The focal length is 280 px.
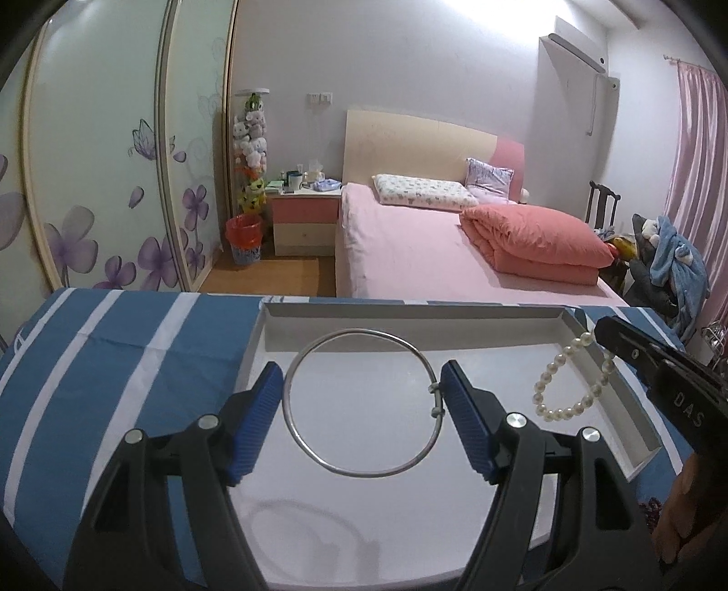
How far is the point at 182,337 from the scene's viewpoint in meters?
0.23

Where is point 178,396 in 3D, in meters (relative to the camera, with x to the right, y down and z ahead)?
(-0.145, 0.078, 0.174)

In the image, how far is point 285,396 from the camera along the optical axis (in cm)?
11.4

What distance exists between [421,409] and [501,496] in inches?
6.04

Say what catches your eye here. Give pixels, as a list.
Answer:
- cloth (114, 359)

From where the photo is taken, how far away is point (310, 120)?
1.68m

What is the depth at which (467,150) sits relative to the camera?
71.27 inches

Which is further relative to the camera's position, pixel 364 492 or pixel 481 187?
pixel 481 187

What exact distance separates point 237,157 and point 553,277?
1988 millimetres

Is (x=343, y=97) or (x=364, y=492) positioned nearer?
(x=364, y=492)

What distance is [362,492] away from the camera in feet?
0.45

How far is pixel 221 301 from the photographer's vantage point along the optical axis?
27.5cm

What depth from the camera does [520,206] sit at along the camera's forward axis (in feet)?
3.77

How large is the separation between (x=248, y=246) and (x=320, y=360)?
167.6cm

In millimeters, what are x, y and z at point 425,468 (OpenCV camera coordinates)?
(40, 111, 153)

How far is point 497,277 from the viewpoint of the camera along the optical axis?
103.8 cm

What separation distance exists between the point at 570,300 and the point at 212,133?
2.23 meters

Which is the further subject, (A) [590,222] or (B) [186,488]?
(A) [590,222]
